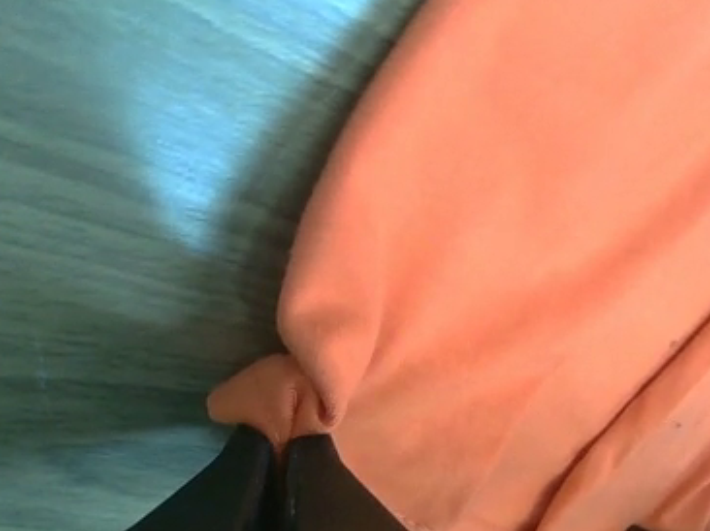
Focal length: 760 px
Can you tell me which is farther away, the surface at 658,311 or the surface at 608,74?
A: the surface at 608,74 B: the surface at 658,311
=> B
